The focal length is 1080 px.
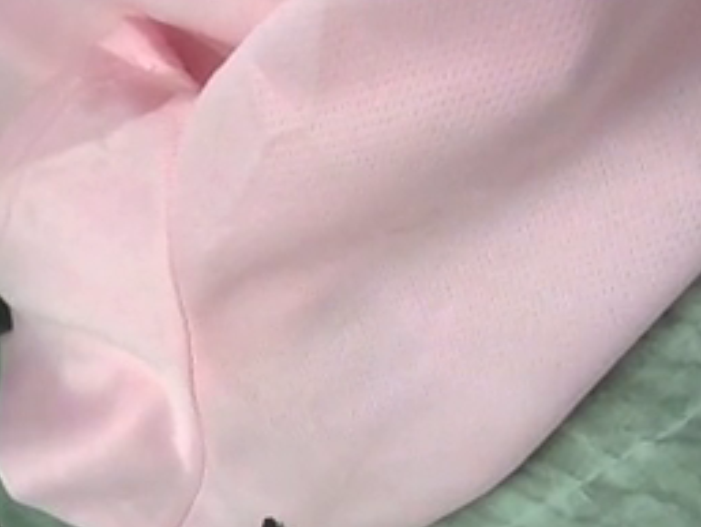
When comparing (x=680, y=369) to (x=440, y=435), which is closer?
(x=680, y=369)

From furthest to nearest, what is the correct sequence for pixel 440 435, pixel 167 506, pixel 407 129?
pixel 167 506, pixel 440 435, pixel 407 129

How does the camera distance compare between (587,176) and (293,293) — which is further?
(293,293)

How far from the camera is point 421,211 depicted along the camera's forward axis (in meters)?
0.208

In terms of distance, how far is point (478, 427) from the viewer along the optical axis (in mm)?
231

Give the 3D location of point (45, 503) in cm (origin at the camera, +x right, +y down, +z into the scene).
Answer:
(-9.2, 7.2, 31.1)

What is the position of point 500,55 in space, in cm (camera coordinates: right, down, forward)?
(2.2, -3.0, 17.2)

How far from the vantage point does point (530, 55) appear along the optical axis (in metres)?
0.171

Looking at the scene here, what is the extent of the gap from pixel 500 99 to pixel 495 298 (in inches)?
1.99

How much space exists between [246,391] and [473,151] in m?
0.092

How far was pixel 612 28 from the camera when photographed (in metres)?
0.168

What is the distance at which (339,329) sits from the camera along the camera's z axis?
23.7 cm

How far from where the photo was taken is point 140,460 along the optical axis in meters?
0.289

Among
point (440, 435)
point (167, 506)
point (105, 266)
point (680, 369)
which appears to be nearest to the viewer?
point (680, 369)

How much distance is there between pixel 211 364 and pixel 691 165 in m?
0.119

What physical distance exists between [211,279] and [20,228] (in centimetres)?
6.8

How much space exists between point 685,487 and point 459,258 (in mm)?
63

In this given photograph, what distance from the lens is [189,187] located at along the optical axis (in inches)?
8.53

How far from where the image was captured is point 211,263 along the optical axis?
0.226m

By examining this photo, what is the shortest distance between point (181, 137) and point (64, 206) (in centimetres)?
5.0

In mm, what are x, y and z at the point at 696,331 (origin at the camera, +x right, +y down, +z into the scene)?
(61, 13, 205)

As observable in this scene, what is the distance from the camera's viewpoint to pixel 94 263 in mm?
261

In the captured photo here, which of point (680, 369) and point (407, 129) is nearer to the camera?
point (407, 129)
